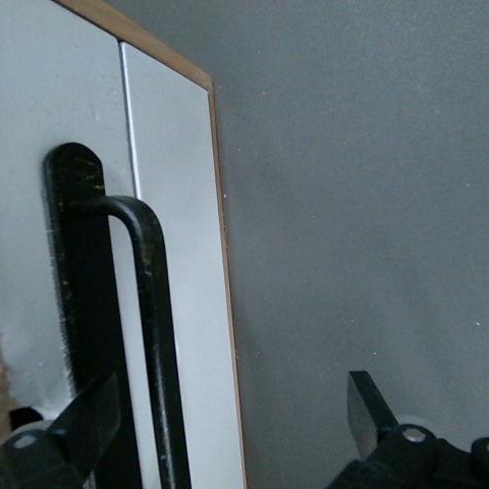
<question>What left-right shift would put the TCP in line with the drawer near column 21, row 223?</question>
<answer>left: 6.9 cm</answer>
